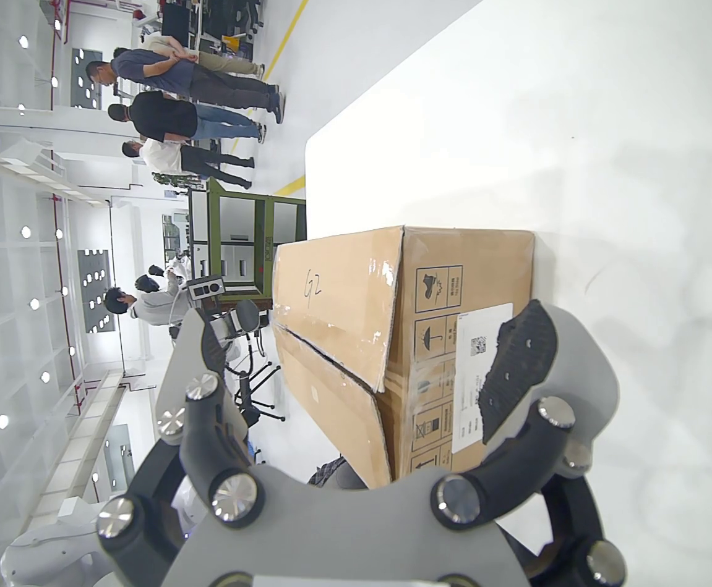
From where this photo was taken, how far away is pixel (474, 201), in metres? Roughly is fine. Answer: 0.33 metres
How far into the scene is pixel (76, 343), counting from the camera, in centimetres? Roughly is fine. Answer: 549 centimetres
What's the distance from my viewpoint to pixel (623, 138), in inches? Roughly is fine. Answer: 8 inches
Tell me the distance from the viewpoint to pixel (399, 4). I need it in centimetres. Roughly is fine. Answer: 147 centimetres
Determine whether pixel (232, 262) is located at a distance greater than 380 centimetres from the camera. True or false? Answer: false
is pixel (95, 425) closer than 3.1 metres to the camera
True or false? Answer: false
